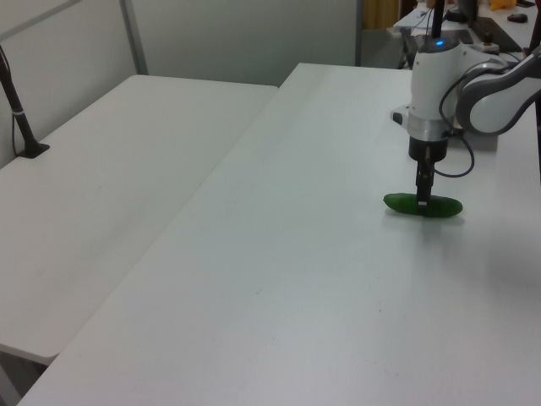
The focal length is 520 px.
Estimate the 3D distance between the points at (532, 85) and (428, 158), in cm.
24.9
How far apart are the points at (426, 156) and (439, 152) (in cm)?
2.5
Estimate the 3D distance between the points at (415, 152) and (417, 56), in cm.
19.5
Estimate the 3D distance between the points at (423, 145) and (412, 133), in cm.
3.3
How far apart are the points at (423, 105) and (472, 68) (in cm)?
10.3
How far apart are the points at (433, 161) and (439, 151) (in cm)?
2.3
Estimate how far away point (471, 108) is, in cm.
85.5
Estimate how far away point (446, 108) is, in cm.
96.0
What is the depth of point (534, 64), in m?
0.81
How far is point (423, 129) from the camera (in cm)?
98.6
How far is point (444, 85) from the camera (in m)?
0.93
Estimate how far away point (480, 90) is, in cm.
84.7
